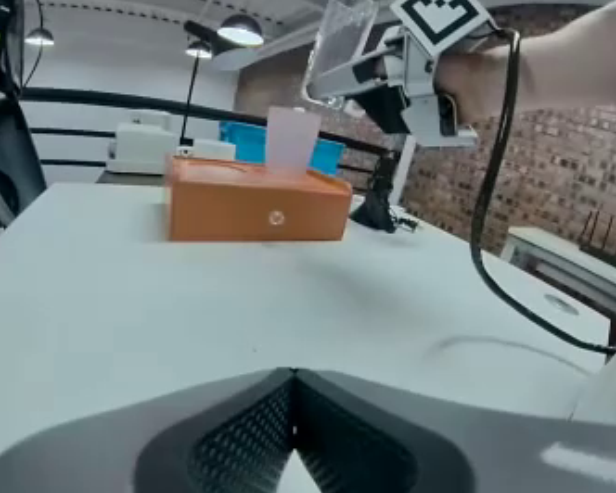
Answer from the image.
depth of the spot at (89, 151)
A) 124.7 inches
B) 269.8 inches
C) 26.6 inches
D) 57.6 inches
A)
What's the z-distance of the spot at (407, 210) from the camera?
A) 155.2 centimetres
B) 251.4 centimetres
B)
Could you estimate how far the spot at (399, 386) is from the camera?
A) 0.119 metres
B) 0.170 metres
B)
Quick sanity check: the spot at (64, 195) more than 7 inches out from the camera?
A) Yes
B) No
A)
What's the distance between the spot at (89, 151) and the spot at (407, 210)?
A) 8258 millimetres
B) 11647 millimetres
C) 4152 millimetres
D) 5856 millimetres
C)
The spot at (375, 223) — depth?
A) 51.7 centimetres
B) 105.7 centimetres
A)
